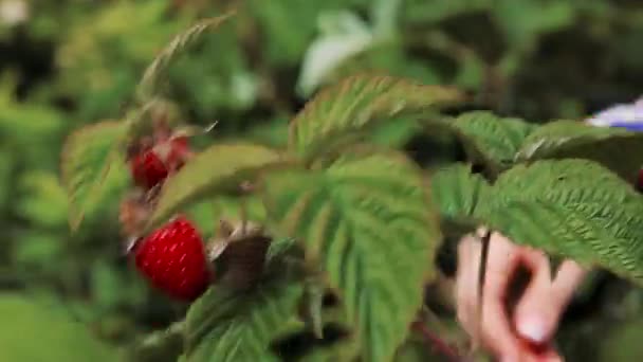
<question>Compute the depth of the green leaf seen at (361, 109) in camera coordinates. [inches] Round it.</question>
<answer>19 in from the camera.</answer>
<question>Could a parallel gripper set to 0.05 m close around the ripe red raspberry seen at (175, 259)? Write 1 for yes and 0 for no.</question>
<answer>1</answer>
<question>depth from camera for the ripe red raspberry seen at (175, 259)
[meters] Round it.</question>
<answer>Roughly 0.51 m from the viewpoint.</answer>
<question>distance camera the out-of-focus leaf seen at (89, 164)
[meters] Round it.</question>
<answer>Roughly 0.52 m from the viewpoint.</answer>
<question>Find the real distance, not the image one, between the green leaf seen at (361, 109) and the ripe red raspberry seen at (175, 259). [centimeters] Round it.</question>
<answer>They're about 7 cm apart.</answer>
